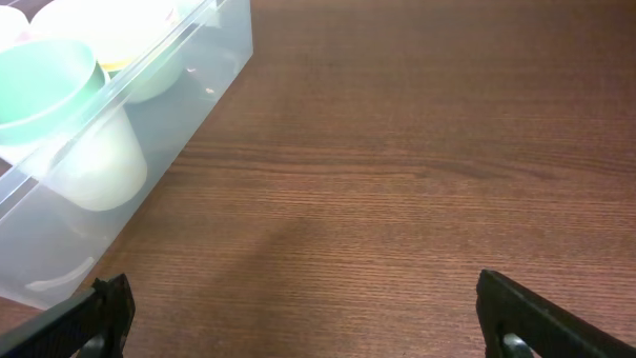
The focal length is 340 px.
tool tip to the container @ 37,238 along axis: 0.074 meters.
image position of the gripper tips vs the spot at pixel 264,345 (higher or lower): Higher.
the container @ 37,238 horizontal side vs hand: Left.
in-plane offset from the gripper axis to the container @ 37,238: 0.137 meters to the left, 0.037 meters down.
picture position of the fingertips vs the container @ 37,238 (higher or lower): Lower.
